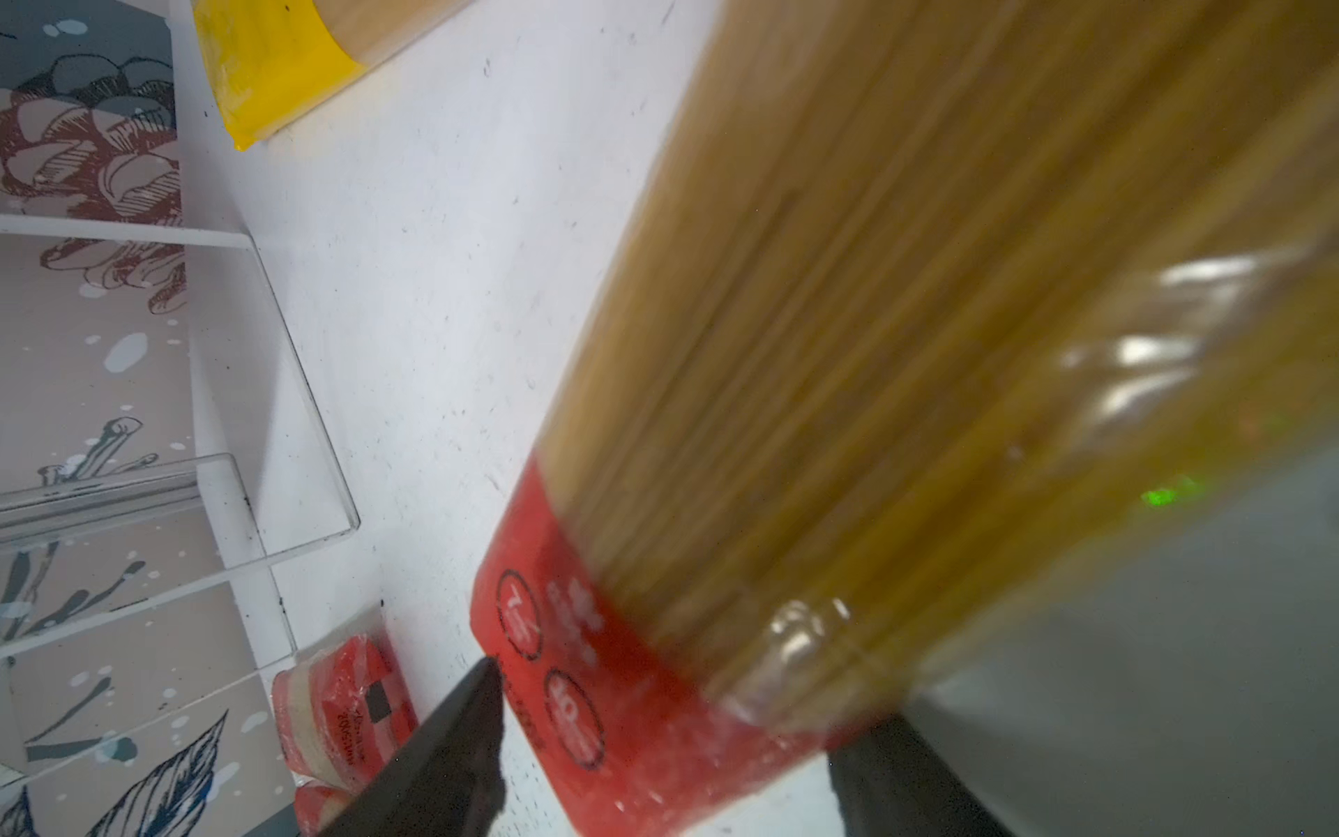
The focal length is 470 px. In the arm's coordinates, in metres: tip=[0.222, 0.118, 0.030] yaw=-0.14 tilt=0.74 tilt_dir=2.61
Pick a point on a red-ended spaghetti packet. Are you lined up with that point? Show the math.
Red-ended spaghetti packet: pixel (648, 757)
Spot straight below the gripper: (661, 680)
Offset right in the image ≈ 0.001 m
Offset up in the image ≈ -0.012 m
Image right, in the arm's axes = (cos(yaw), sin(yaw)) = (cos(-0.14), sin(-0.14)) = (0.990, -0.140)
Image up, in the arm's axes = (-sin(yaw), cos(yaw)) = (0.140, 0.990)
Move = offset right × image right + offset up × image up = 0.001 × (0.990, -0.140) + (-0.012) × (0.140, 0.990) = (-0.001, -0.012) m
Target = tip + move = (0.222, 0.118) + (-0.001, -0.012) = (0.221, 0.106) m
Distance to move = √((-0.001)² + (-0.012)²) = 0.012 m
Lined up (within 0.02 m)? 0.012 < 0.02, so yes
